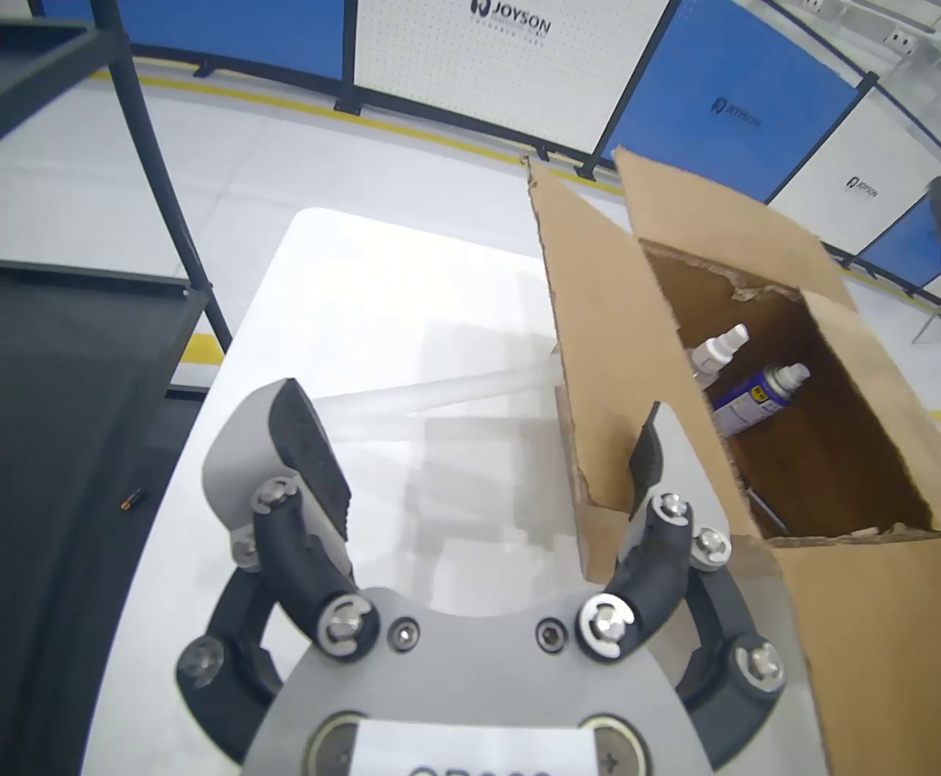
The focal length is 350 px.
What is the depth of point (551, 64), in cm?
177.1
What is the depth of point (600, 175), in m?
2.288
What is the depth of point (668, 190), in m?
0.316
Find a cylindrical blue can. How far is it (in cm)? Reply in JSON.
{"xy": [753, 396], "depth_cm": 34.8}
